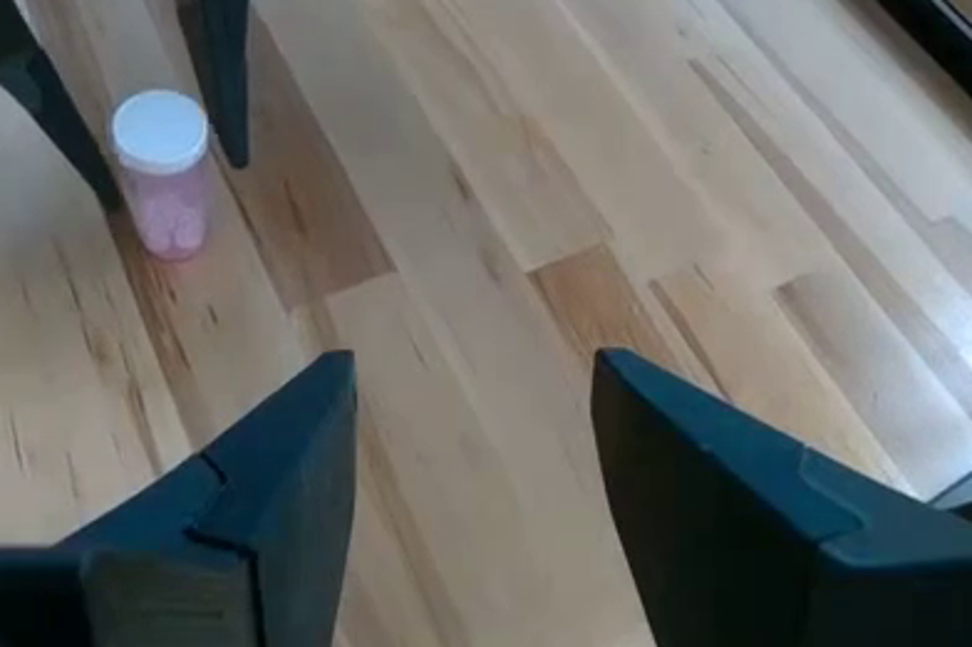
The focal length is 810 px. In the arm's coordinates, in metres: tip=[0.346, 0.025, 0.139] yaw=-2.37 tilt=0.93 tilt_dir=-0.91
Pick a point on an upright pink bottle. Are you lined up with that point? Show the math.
Upright pink bottle: pixel (162, 172)
Spot straight below the gripper: (373, 580)
Error right in the picture ≈ -0.069 m
Error up in the picture ≈ 0.097 m
Picture right, in the arm's axes = (cos(yaw), sin(yaw)) = (cos(-2.37), sin(-2.37)) = (-0.717, -0.697)
Picture up, in the arm's axes = (-sin(yaw), cos(yaw)) = (0.697, -0.717)
Move = error right * picture right + error up * picture up = -0.069 * (-0.717, -0.697) + 0.097 * (0.697, -0.717) = (0.117, -0.021) m
New position = tip + move = (0.346, 0.025) + (0.117, -0.021) = (0.463, 0.004) m
Distance to move = sqrt(0.117^2 + (-0.021)^2) = 0.119 m
Lined up (within 0.02 m)? 0.119 >= 0.02, so no
